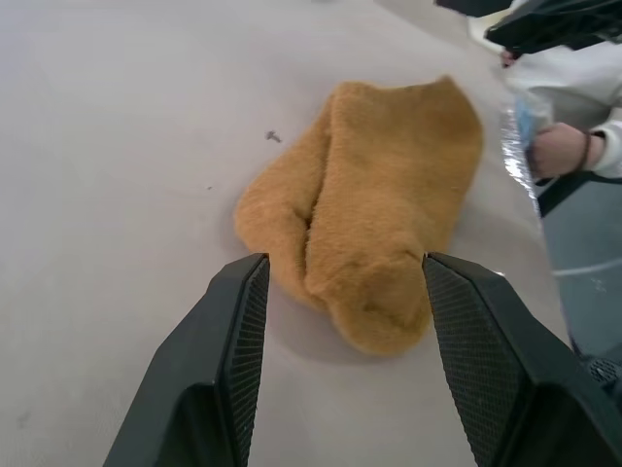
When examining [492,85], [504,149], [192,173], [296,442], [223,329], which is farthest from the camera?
[492,85]

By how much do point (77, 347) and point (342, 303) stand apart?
3.16 inches

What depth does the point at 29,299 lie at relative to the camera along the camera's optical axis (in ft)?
0.361

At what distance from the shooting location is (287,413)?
0.378 ft

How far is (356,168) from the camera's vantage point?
173mm

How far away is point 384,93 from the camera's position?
208mm

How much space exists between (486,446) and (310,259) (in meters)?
0.079

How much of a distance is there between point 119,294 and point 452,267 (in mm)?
99

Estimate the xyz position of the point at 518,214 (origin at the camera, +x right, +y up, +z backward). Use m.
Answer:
(0.134, 0.015, -0.247)

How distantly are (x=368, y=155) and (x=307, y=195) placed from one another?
0.048 metres

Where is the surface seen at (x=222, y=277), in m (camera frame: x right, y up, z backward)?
(-0.021, -0.009, -0.087)

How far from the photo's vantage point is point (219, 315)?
0.232ft

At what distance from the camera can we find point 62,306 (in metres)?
0.112

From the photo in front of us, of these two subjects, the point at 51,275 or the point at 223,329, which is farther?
the point at 51,275

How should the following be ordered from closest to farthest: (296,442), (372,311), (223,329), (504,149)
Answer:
1. (223,329)
2. (296,442)
3. (372,311)
4. (504,149)

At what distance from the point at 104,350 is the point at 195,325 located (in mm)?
58

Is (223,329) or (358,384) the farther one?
(358,384)

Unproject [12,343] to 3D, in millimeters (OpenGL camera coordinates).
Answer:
(-81, -29, -102)

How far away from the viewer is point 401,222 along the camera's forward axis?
0.151 m

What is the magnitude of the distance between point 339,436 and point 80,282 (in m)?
0.093

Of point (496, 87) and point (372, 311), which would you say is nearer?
point (372, 311)

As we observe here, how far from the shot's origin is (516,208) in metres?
0.251

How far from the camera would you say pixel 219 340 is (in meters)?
0.065
